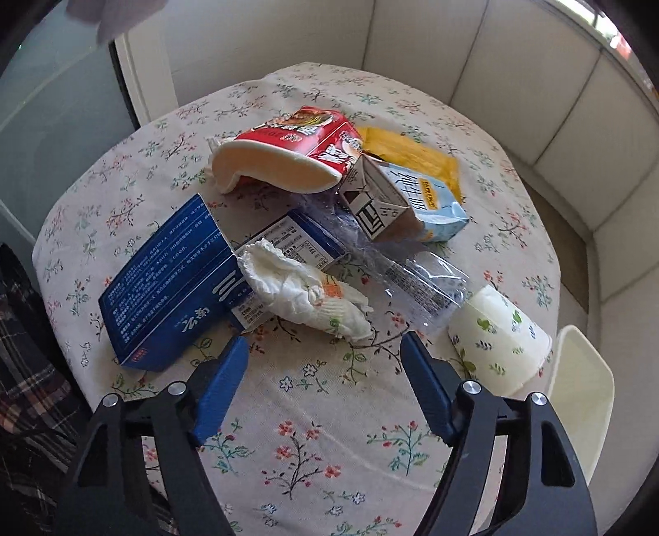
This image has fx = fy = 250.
Measured from the camera, the flowered paper cup at pixel (498, 342) is 15 centimeters away.
Measured from the camera, the milk carton at pixel (408, 202) is 13 centimeters away.
Measured from the camera, the yellow packet at pixel (412, 157) is 24 centimeters away.
Measured from the camera, the red noodle cup at pixel (288, 153) is 13 centimeters away.
Measured from the camera, the blue box at pixel (169, 285) is 13 centimeters away.
